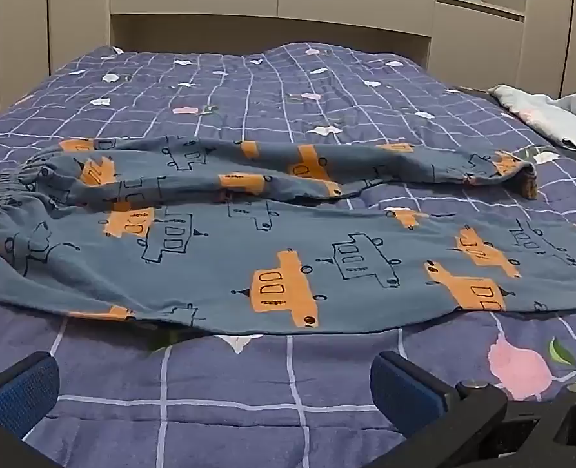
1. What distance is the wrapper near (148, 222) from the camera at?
wrapper not visible
2. Depth of the point at (114, 145) from the viewer?
56.3 cm
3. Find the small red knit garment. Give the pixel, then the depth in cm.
can't see any small red knit garment
4. Locate the purple checked quilt with one point.
(274, 414)
